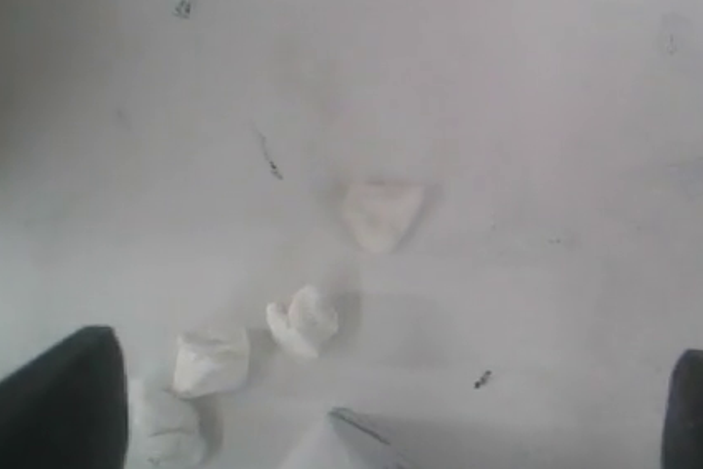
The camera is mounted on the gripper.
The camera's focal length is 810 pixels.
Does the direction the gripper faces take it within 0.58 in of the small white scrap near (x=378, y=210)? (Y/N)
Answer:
N
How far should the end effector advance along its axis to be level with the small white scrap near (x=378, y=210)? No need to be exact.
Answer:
About 6 in.
